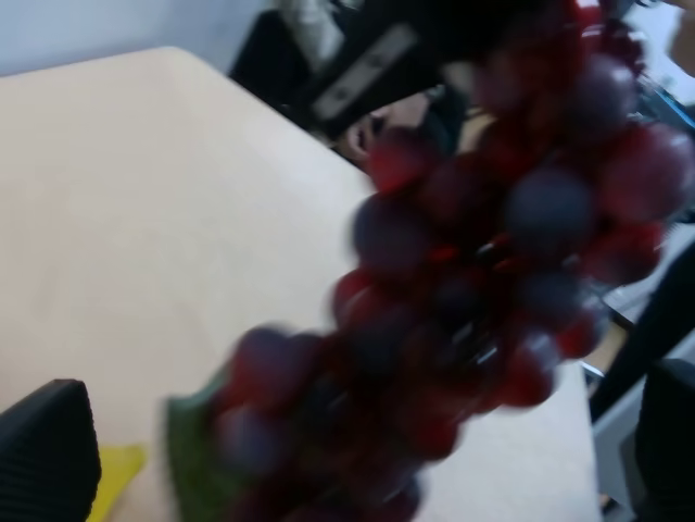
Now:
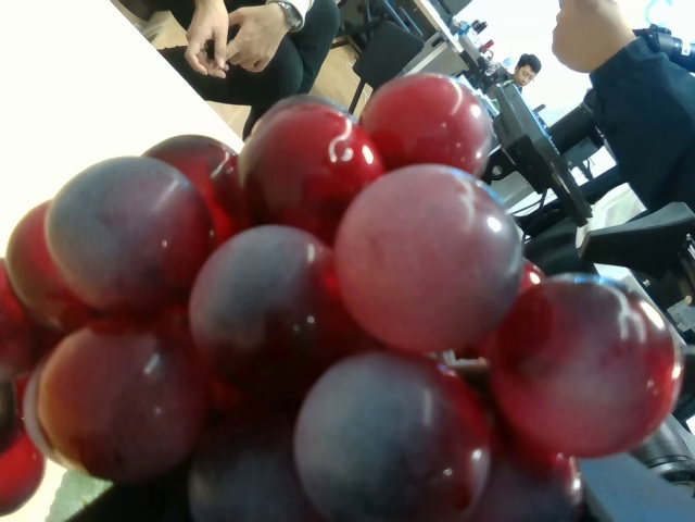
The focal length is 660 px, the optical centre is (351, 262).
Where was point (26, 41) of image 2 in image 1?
[217, 149]
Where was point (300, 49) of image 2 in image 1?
[439, 114]
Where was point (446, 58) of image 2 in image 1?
hidden
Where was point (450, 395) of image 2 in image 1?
on the gripper
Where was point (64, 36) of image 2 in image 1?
[243, 140]
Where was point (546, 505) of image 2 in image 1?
on the gripper
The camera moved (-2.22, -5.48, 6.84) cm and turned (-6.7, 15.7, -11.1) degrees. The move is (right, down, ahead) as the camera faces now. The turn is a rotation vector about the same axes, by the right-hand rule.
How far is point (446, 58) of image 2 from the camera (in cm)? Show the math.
In image 1: hidden, so can't triangulate
Estimated depth ≈ 472.3 cm
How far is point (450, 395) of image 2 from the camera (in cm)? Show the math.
In image 1: it moves with the camera, so can't triangulate
Estimated depth ≈ 7.7 cm
